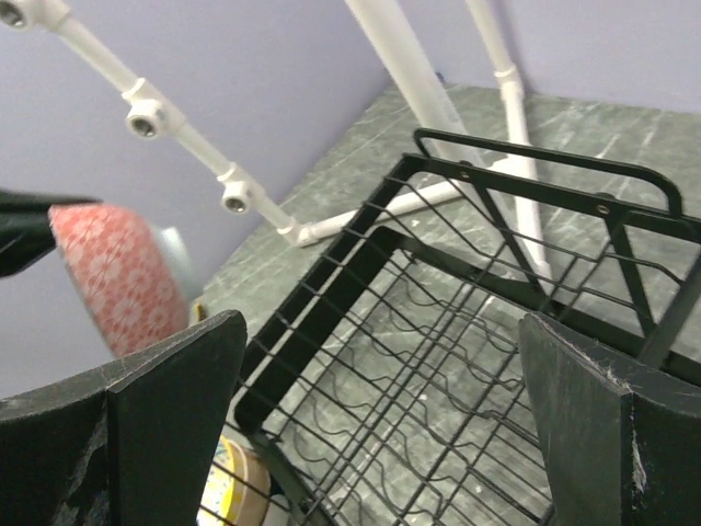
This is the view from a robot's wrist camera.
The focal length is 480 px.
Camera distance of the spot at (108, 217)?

The camera is 28.4 centimetres from the spot at (108, 217).

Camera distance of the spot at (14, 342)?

The camera is 78.9 centimetres from the spot at (14, 342).

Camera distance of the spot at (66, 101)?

The camera is 70.4 centimetres from the spot at (66, 101).

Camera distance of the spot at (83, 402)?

The camera is 8.0 centimetres from the spot at (83, 402).

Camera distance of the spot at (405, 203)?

The camera is 67.2 centimetres from the spot at (405, 203).

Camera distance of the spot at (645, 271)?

The camera is 44.1 centimetres from the spot at (645, 271).

